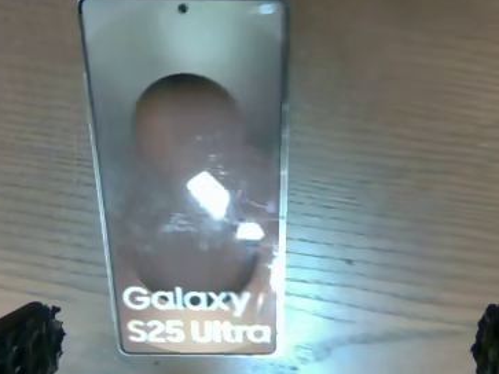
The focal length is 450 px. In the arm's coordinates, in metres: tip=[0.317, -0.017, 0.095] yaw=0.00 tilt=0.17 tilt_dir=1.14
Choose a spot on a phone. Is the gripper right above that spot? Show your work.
Phone: pixel (193, 173)
Spot straight below the gripper: (253, 186)
Offset right in the picture ≈ -0.025 m
Offset up in the picture ≈ 0.005 m
Picture right, in the arm's axes = (cos(yaw), sin(yaw)) = (cos(0.00), sin(0.00)) = (1.000, 0.000)
Picture up, in the arm's axes = (-sin(yaw), cos(yaw)) = (0.000, 1.000)
Move = offset right × picture right + offset up × picture up = -0.025 × (1.000, 0.000) + 0.005 × (0.000, 1.000) = (-0.025, 0.005) m
Target = tip + move = (0.317, -0.017) + (-0.025, 0.005) = (0.292, -0.012) m
Length of the move = √((-0.025)² + 0.005²) = 0.025 m
Lined up (within 0.02 m)? 0.025 ≥ 0.02, so no
